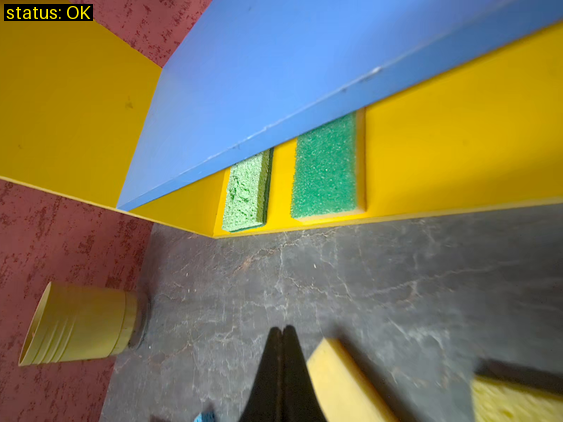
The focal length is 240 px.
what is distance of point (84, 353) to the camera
Seen from the camera, point (84, 353) lies at a depth of 38.8 cm.
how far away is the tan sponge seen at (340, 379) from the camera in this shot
The estimated depth of the tan sponge seen at (340, 379) from the camera is 17.1 cm.
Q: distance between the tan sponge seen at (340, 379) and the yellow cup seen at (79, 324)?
The actual distance between the tan sponge seen at (340, 379) and the yellow cup seen at (79, 324) is close to 42.0 cm.
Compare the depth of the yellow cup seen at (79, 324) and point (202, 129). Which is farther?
Depth comparison of the yellow cup seen at (79, 324) and point (202, 129): the farther is the yellow cup seen at (79, 324).
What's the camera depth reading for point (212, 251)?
From where the picture was taken, point (212, 251) is about 37.4 cm away.
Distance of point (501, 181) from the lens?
The camera's distance to point (501, 181) comes out to 14.9 cm.
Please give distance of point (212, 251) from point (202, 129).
The straight-line distance between point (212, 251) and point (202, 129) is 25.1 cm.
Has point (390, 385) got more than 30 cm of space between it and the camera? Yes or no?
no
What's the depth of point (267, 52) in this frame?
The depth of point (267, 52) is 12.5 cm.
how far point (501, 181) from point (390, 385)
The real-world distance between point (501, 181) and point (390, 385) is approximately 14.6 cm.
